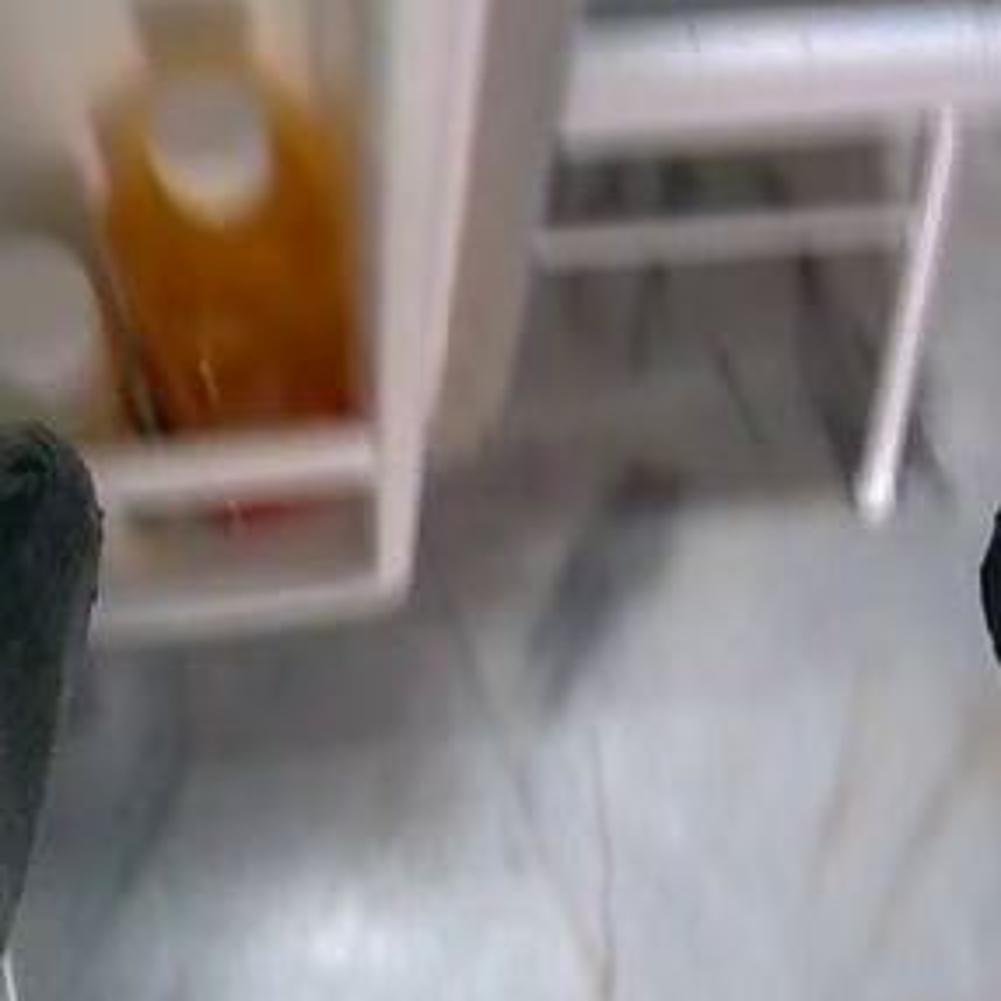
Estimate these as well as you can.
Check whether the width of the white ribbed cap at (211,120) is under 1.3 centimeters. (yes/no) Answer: no
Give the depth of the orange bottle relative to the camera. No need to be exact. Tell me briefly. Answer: Maybe 34 centimeters.
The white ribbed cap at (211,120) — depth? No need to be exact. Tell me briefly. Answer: 33 centimeters or so.
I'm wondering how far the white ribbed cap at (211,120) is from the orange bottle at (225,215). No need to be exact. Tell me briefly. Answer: Around 2 centimeters.
